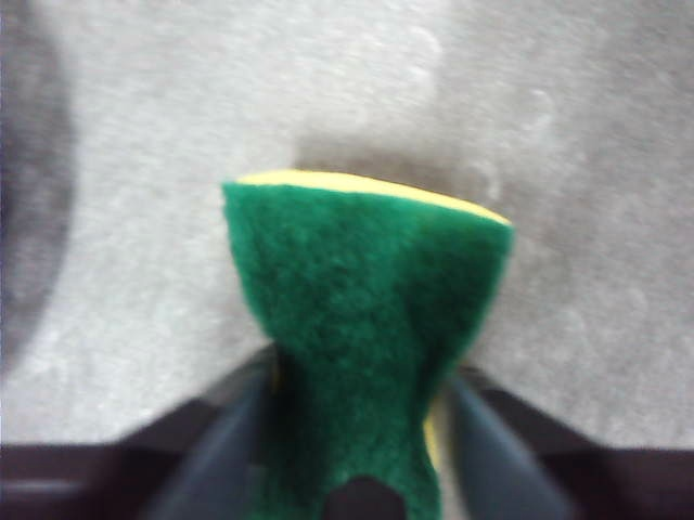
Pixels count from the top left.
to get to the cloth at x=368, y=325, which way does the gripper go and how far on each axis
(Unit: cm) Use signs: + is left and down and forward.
0, -2, -2

